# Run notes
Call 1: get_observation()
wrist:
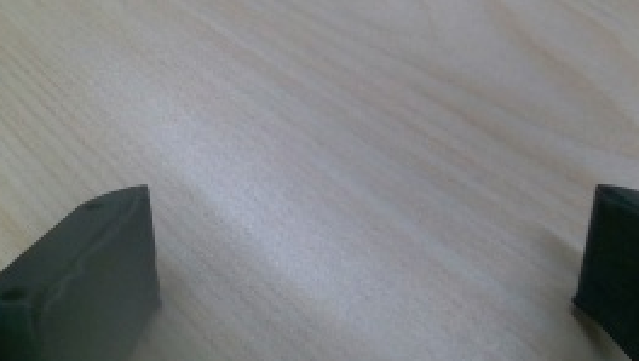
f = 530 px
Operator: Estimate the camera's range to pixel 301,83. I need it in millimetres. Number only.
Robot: 126
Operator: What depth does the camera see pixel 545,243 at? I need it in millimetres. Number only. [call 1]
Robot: 107
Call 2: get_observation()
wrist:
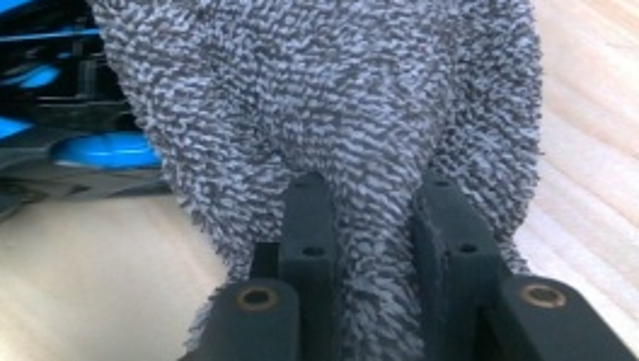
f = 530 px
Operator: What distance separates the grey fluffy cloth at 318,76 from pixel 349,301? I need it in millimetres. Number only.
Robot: 42
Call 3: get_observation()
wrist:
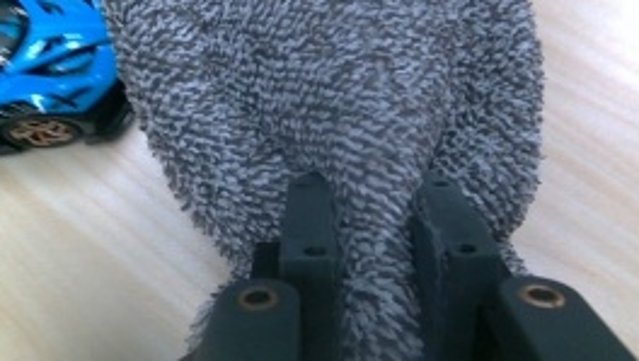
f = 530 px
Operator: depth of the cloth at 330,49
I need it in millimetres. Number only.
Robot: 104
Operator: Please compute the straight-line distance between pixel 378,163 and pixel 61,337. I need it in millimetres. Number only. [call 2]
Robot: 103
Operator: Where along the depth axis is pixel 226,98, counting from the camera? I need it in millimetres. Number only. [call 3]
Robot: 101
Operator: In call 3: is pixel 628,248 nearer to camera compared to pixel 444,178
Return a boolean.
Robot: False
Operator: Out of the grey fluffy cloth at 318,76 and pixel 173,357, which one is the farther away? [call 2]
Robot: pixel 173,357
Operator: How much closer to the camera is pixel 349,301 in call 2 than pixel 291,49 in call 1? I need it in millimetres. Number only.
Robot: 42
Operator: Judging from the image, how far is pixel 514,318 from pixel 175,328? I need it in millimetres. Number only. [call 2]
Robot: 100
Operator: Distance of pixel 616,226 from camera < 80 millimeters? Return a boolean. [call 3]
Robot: False
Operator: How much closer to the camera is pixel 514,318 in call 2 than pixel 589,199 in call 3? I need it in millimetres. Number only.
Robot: 110
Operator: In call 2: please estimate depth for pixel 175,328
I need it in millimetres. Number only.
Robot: 140
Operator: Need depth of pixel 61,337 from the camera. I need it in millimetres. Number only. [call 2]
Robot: 141
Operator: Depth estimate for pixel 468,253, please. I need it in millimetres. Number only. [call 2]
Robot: 75
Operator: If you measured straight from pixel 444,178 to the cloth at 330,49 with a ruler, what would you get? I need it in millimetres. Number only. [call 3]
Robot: 34
